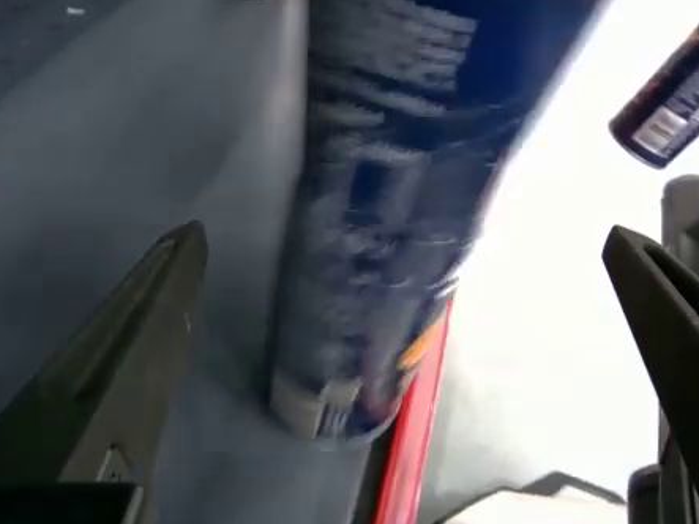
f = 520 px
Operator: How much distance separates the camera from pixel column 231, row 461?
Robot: Around 22.0 cm.
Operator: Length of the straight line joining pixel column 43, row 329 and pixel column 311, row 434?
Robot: Around 13.7 cm.
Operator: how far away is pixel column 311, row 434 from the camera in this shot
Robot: Around 22.6 cm.
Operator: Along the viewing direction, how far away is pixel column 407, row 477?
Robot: Around 23.2 cm.
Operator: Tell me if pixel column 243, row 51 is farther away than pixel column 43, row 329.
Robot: Yes.
